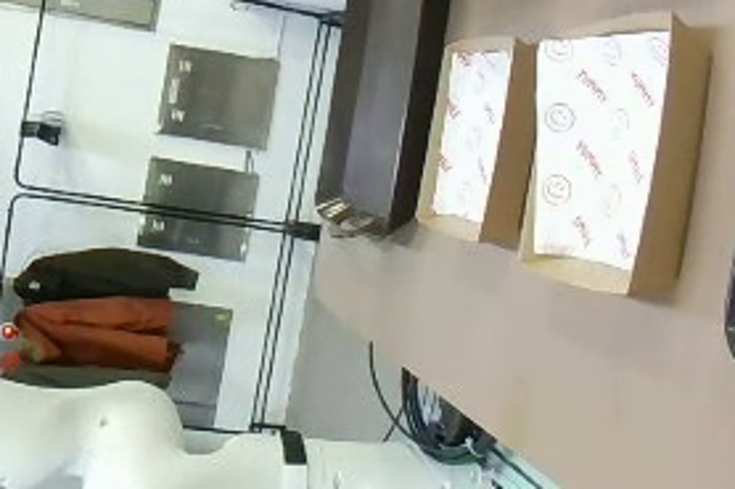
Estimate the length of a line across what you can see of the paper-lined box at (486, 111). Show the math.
Actual size ≈ 14.7 cm
Endpoints: (465, 240), (498, 42)
Size in the image = sqrt((498 - 465)^2 + (240 - 42)^2) = 201 px
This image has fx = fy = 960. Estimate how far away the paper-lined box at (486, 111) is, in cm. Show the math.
Distance = focal length * actual size / size in the image = 960 * 14.7 / 201 = 70.2 cm
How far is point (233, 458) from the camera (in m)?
0.979
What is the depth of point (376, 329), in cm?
90.8
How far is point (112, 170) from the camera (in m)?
4.319
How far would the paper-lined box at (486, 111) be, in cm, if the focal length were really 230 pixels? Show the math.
Distance = focal length * actual size / size in the image = 230 * 14.7 / 201 = 16.8 cm
